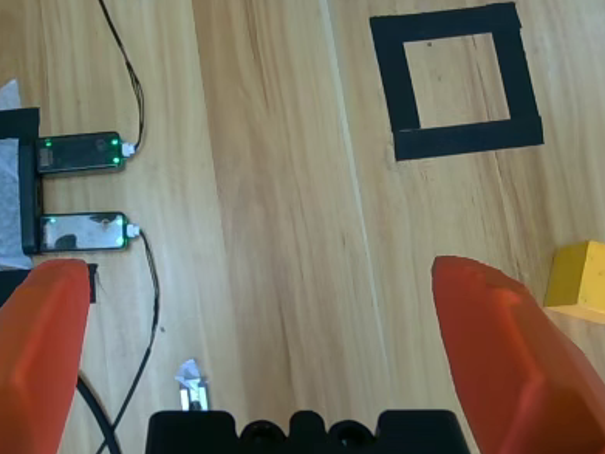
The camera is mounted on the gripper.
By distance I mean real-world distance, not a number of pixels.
the spot at pixel (362, 448) to the spot at pixel (352, 414) dist ... 0.315 metres
camera range to the spot at pixel (358, 282) ... 0.393 metres
closer to viewer the spot at pixel (362, 448) vs the spot at pixel (352, 414) ... the spot at pixel (362, 448)
the spot at pixel (305, 205) range from camera ... 0.396 metres
depth to the spot at pixel (160, 434) ... 0.076 metres
the spot at pixel (461, 81) depth ... 0.425 metres
sensor-to-spot at pixel (36, 395) distance ... 0.102 metres
